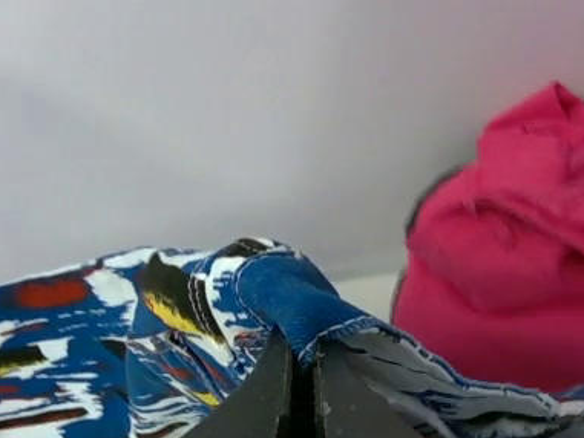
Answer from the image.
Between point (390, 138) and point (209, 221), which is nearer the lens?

point (390, 138)

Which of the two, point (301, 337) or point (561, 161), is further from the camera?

point (561, 161)

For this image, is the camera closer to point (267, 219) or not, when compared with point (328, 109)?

nope

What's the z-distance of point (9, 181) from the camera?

31.8 in

